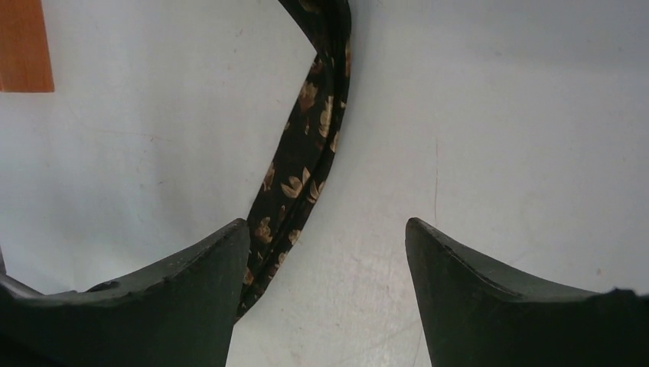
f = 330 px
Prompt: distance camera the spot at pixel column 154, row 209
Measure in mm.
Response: roughly 375 mm

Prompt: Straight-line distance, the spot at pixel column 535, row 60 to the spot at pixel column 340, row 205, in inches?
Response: roughly 6.7 in

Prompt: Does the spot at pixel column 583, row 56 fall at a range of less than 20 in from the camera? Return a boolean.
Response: true

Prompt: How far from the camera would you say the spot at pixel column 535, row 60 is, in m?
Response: roughly 0.203 m

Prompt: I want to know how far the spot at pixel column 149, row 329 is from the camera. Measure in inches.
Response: roughly 2.6 in

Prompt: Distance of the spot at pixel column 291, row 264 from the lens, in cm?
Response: roughly 31.9 cm

